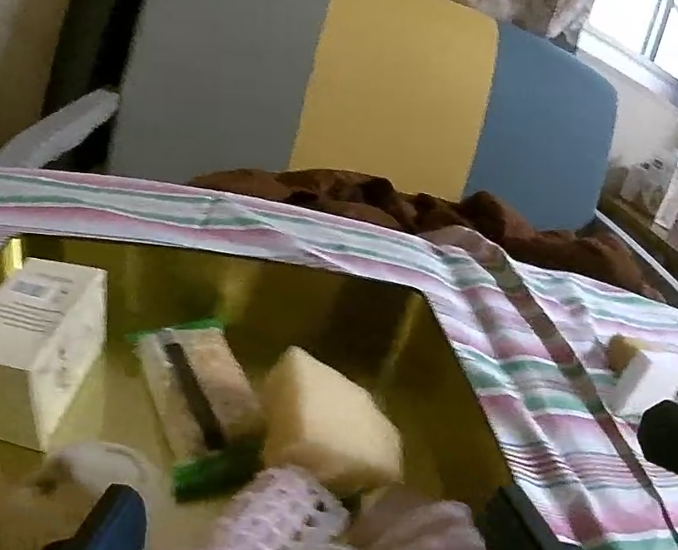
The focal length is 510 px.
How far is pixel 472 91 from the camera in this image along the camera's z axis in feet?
3.396

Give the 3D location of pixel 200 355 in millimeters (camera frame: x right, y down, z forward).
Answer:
(-76, 43, 269)

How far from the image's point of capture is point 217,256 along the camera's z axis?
12.15 inches

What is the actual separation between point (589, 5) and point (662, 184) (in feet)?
1.825

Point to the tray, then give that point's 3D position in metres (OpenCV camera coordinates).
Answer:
(342, 300), at (0.002, 0.017, 0.331)

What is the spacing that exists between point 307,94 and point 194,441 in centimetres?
88.5

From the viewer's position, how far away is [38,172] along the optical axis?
1.581 ft

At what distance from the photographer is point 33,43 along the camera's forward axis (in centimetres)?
107.8

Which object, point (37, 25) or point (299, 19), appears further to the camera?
point (37, 25)

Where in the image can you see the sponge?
(330,421)

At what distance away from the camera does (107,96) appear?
89.6 centimetres

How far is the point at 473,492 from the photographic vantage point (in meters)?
0.221

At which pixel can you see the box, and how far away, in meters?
(26, 350), 0.191 meters

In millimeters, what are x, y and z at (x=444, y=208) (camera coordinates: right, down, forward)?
(200, -130, 960)

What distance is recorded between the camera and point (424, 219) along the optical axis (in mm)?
964

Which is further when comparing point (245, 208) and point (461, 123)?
point (461, 123)

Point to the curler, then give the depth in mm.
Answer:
(276, 537), 167 mm

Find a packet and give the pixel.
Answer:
(205,388)

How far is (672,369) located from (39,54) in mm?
1455

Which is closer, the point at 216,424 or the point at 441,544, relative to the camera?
the point at 441,544

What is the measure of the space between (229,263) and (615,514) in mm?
291

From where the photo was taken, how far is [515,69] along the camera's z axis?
104.3 centimetres
